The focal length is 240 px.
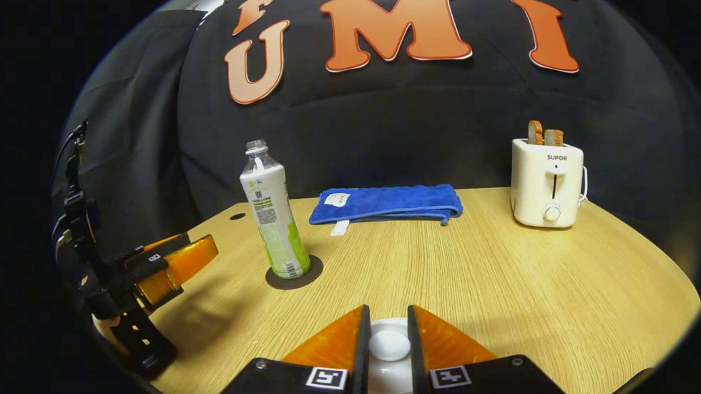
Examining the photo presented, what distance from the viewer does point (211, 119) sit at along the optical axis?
72.3 cm

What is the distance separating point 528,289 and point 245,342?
333 mm

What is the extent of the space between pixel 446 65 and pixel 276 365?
25.08 inches

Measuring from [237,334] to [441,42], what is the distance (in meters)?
0.739

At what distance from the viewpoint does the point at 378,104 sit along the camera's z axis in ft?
1.814

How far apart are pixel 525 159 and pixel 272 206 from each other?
0.400m

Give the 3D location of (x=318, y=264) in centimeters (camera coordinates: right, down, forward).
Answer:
(-5.3, 12.1, 34.8)

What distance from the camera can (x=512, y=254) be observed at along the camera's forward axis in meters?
0.264

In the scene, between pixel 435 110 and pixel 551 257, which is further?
pixel 435 110

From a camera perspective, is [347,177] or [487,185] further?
[347,177]

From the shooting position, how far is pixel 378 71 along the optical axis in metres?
0.507

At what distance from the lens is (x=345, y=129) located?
0.613 metres

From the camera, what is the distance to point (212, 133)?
750 mm

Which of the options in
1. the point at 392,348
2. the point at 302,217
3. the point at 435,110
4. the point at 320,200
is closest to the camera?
the point at 392,348

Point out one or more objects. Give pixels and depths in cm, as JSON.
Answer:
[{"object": "teacup lid", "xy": [389, 344], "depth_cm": 9.9}]

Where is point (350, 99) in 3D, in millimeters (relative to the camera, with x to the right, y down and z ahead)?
(-9, -299, 568)

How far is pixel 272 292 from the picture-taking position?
28.5 centimetres

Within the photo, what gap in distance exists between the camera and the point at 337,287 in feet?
0.926
